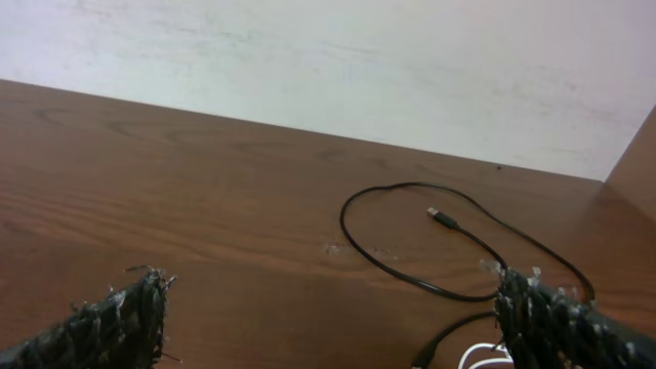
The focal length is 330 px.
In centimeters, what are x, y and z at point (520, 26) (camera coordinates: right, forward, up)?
(29.7, 50.1, 23.9)

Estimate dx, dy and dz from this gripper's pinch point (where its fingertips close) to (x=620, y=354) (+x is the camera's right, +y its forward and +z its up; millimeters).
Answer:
(51, -38, 6)

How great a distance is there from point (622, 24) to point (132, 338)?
702 millimetres

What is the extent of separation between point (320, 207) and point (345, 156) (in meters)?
0.155

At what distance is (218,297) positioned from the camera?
284 mm

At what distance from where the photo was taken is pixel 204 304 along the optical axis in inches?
10.88

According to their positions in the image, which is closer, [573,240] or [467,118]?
[573,240]

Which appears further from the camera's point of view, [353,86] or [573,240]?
[353,86]

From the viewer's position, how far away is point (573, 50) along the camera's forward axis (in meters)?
0.514

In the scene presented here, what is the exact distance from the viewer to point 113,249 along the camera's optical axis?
308mm

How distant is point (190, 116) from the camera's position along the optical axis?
57.7 centimetres

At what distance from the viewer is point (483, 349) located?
281 mm

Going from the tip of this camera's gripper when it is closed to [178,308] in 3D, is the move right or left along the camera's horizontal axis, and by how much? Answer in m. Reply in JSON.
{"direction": "left", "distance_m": 0.119}

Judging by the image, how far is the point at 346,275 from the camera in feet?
1.081

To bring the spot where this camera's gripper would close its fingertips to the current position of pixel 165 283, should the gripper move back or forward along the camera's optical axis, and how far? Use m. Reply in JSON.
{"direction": "forward", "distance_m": 0.193}

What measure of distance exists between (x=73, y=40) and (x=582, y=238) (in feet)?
2.737

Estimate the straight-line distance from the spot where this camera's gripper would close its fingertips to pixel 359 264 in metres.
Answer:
0.257

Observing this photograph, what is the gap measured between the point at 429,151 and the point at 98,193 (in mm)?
511

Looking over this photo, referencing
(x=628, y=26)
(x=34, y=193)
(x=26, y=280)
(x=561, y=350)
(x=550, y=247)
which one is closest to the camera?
(x=561, y=350)

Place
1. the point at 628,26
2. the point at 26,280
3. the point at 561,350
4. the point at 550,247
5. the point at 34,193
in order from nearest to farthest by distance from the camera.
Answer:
the point at 561,350 → the point at 26,280 → the point at 34,193 → the point at 550,247 → the point at 628,26

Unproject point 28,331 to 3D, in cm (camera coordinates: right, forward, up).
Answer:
(-21.1, 23.5, -10.6)

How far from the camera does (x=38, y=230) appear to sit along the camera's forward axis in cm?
31.4

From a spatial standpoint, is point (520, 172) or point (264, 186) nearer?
point (264, 186)

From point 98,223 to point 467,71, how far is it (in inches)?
21.59

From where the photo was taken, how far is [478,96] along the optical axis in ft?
1.817

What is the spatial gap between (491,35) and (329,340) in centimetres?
49.8

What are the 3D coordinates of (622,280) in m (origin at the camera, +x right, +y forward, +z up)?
(0.355, 0.393, -0.116)
